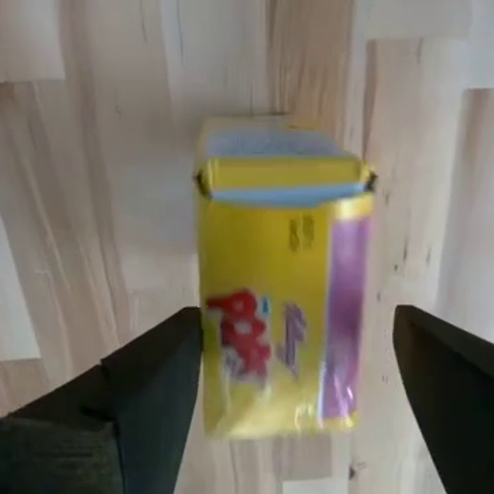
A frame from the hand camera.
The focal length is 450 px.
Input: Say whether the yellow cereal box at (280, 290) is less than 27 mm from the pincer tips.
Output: yes
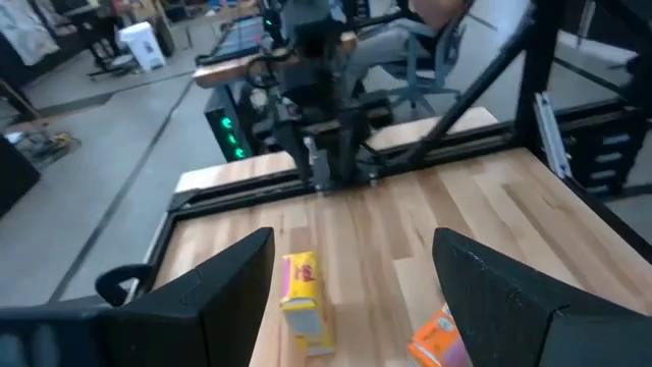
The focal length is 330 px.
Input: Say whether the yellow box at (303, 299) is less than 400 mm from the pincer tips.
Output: yes
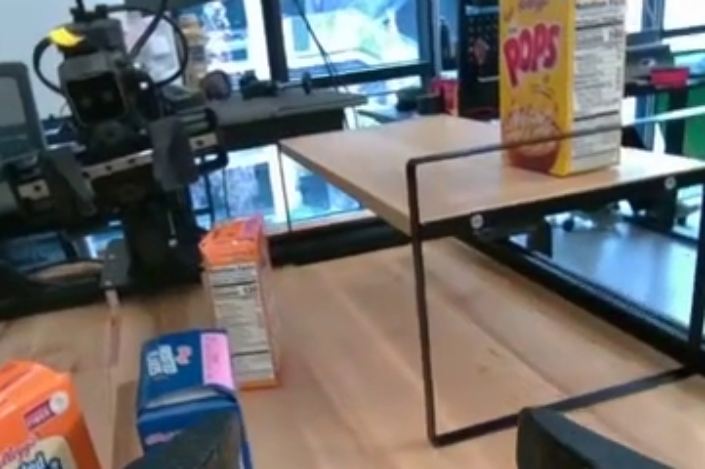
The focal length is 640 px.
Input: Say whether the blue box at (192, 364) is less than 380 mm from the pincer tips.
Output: yes
